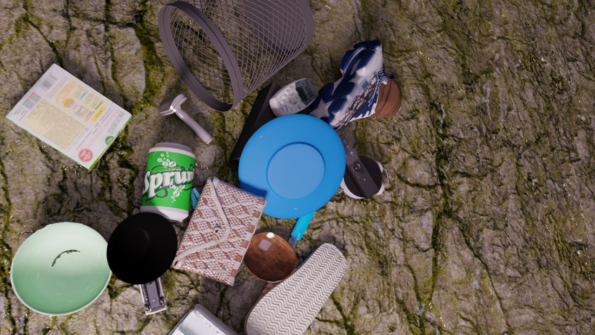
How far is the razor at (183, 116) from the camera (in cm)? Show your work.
Edges: (160, 105), (212, 138)
True size across the view ≈ 12.5 cm
Size in the image = √((212 - 160)² + (138 - 105)²) = 62 px
Focal length ≈ 430 px
Depth = focal length × true size / size in the image = 430 × 12.5 / 62 = 86.7 cm
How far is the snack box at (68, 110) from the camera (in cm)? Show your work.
Edges: (28, 90), (110, 144)
True size across the view ≈ 18.6 cm
Size in the image = √((110 - 28)² + (144 - 90)²) = 98 px
Depth = focal length × true size / size in the image = 430 × 18.6 / 98 = 81.6 cm
